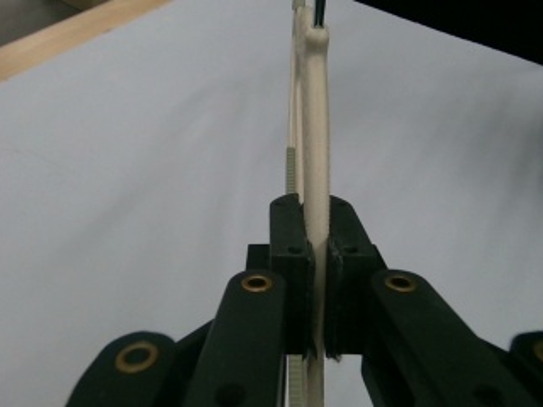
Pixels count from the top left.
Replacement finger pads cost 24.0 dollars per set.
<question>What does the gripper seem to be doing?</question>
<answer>Gripping a slim cream-coloured object</answer>
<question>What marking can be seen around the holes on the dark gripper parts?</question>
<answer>The holes are ringed with a brassy gold colour.</answer>
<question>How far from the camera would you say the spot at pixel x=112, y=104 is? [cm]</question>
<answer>34.6 centimeters</answer>
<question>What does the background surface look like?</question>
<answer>It is a plain, pale whitish-grey surface with soft shadows or creases.</answer>
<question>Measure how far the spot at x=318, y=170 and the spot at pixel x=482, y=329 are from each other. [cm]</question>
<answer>21.5 centimeters</answer>
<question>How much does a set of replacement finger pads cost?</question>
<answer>24.0 dollars</answer>
